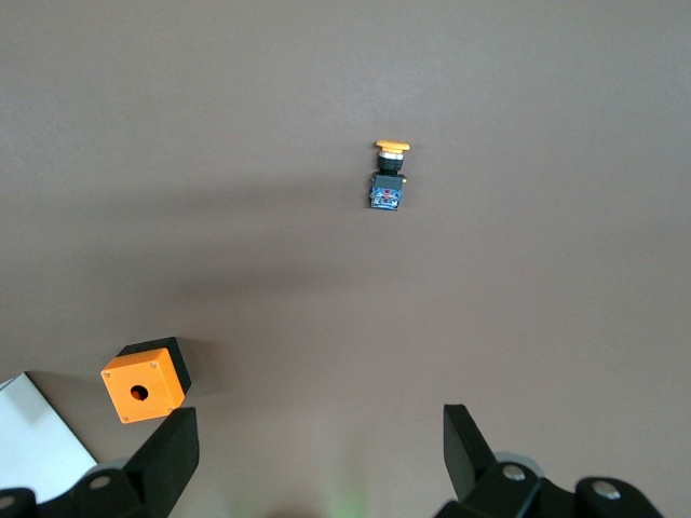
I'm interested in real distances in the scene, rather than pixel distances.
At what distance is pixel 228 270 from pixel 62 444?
0.33 metres

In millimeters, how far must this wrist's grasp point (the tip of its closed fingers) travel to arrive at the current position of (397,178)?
357

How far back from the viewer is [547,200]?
519 mm

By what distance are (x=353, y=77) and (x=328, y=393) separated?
413 millimetres

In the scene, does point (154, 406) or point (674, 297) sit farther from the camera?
point (674, 297)

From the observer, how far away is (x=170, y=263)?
52.4cm

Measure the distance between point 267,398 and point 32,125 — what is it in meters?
0.44

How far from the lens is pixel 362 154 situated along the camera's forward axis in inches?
19.44

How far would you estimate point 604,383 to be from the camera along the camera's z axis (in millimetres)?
603

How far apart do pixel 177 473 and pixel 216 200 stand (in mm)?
410

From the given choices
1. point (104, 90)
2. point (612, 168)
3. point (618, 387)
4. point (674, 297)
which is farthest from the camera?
point (618, 387)

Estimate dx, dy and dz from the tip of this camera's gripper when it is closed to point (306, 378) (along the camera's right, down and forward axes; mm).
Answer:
(-47, 104, 416)

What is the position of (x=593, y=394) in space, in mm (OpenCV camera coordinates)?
(360, 196, 607)

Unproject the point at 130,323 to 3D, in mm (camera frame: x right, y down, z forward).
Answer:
(-286, 82, 545)

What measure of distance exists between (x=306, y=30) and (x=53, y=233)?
1.270ft

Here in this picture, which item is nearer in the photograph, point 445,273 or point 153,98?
point 153,98

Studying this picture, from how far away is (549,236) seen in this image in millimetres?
533

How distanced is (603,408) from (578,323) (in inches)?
6.06

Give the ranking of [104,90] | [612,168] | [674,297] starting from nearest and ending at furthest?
[104,90] < [612,168] < [674,297]

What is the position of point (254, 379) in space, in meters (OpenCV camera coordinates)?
(-0.129, 0.164, 0.577)

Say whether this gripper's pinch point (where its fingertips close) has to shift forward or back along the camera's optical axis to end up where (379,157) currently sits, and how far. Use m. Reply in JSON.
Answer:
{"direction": "forward", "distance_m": 0.313}

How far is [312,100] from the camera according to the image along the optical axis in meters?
0.47

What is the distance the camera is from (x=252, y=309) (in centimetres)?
54.7

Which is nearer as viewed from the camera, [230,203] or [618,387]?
[230,203]

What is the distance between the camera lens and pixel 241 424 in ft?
1.96

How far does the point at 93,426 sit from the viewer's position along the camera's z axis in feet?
1.93

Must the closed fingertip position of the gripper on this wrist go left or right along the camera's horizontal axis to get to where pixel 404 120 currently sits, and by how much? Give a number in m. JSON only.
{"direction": "right", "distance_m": 0.076}
